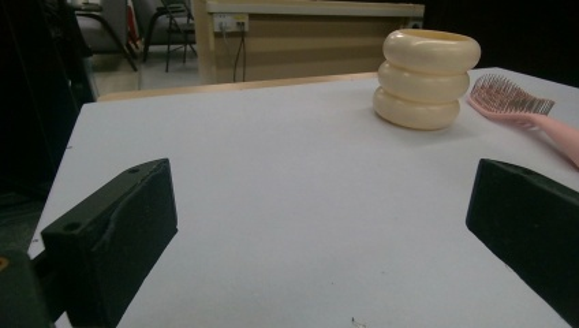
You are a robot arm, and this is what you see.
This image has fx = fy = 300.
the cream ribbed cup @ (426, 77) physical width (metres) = 0.101
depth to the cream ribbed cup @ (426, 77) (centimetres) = 31.8
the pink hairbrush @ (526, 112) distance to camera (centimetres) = 36.3
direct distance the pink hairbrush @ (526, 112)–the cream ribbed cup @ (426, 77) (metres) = 0.155
